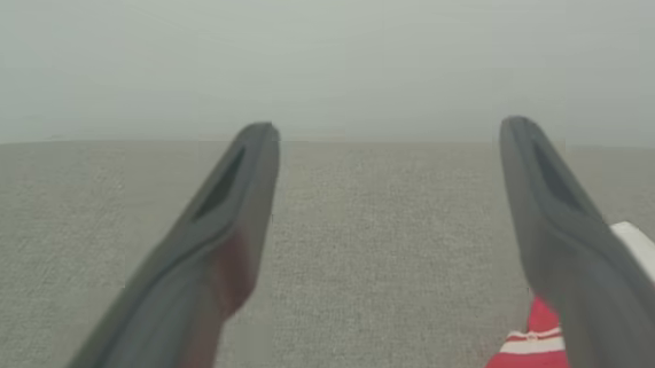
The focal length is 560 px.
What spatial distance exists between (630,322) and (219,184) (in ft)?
0.198

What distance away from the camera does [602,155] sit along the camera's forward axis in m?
0.485

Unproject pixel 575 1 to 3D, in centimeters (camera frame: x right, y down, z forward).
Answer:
(27.8, -20.5, 58.4)

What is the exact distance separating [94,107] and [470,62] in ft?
1.459

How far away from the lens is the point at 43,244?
0.401 meters

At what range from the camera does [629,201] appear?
413mm

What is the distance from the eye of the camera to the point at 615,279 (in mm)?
69

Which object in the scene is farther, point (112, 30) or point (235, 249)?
point (112, 30)

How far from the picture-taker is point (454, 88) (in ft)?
2.140

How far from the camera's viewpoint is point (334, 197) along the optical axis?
1.415ft

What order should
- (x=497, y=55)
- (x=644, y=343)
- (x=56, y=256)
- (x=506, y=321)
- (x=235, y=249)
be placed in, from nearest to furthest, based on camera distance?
(x=644, y=343), (x=235, y=249), (x=506, y=321), (x=56, y=256), (x=497, y=55)

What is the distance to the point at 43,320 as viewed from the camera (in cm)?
34.6

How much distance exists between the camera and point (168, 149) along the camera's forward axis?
1.696ft

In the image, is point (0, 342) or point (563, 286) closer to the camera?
point (563, 286)

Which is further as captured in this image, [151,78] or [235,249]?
[151,78]

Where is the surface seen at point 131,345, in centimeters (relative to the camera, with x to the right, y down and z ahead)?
(-2.2, 1.8, 7.0)

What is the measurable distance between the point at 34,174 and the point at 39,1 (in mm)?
251

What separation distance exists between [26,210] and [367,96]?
1.197 feet

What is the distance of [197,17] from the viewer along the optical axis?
628 millimetres

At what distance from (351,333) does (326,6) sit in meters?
0.399

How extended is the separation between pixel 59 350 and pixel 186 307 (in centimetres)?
28.9

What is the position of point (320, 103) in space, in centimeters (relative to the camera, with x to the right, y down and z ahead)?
(-0.9, -9.6, 67.5)

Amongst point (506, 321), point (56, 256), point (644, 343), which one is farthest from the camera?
point (56, 256)
